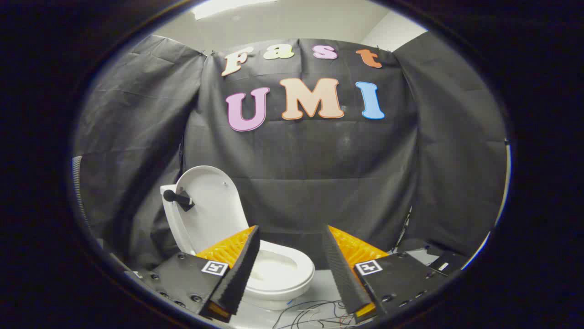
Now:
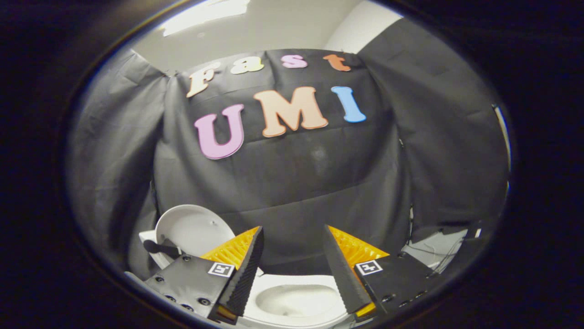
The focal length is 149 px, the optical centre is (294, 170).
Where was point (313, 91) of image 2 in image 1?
[336, 83]
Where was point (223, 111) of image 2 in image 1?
[252, 92]
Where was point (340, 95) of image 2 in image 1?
[363, 90]
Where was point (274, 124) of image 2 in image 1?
[293, 109]
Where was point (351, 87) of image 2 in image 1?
[376, 84]
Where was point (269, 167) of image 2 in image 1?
[283, 146]
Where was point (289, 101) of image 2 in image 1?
[311, 90]
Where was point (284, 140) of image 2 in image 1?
[300, 124]
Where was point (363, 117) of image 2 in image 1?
[381, 115]
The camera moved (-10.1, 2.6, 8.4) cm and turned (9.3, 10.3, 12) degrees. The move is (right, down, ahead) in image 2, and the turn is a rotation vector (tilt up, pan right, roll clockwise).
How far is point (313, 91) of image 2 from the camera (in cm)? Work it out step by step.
Same point in image 1: (336, 83)
Lens distortion: too large to triangulate
Depth ≈ 74.4 cm
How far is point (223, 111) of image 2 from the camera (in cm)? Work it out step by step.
Same point in image 1: (252, 92)
Lens distortion: too large to triangulate
Depth ≈ 69.3 cm
